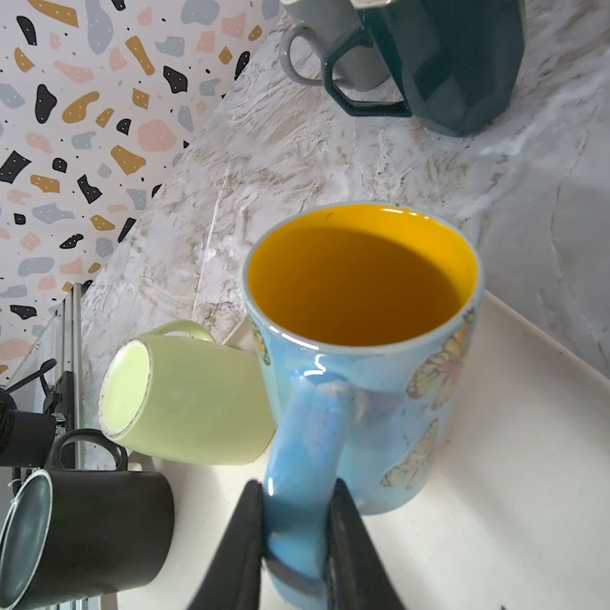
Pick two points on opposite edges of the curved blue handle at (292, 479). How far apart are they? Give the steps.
True span ≈ 1.6 cm
Opposite edges: (266, 475), (333, 487)
Apparent span = sqrt((333 - 266)^2 + (487 - 475)^2) = 68 px
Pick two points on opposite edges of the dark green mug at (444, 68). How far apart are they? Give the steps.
True span ≈ 12.0 cm
Opposite edges: (322, 68), (518, 68)
Apparent span = 518 - 322 = 196 px
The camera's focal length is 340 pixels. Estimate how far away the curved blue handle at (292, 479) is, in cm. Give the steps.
Distance from the camera = focal length * true span / apparent span = 340 * 1.6 / 68 = 8.0 cm
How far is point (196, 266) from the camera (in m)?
0.419
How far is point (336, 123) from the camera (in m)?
0.349
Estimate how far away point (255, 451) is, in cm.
25.0
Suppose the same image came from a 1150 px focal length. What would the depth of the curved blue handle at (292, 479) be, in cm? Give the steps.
Distance from the camera = focal length * true span / apparent span = 1150 * 1.6 / 68 = 27.1 cm
